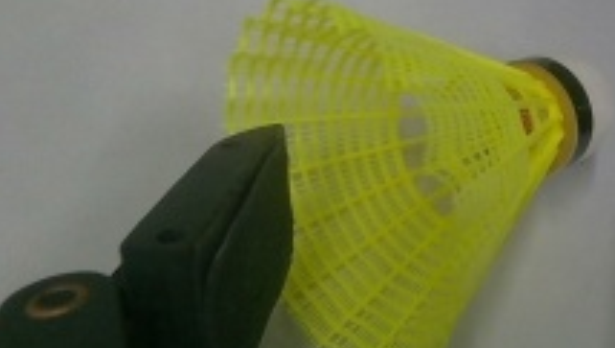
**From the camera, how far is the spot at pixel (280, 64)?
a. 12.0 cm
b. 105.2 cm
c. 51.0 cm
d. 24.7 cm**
a

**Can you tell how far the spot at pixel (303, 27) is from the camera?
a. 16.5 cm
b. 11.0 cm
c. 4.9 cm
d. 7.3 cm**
b

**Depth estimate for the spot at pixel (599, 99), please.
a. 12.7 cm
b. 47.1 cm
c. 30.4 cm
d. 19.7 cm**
a

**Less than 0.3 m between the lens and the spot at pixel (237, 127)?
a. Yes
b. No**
a

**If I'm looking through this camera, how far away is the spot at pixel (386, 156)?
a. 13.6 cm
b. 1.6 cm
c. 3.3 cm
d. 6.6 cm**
a

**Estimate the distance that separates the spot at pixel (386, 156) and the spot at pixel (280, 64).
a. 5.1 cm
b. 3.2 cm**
b

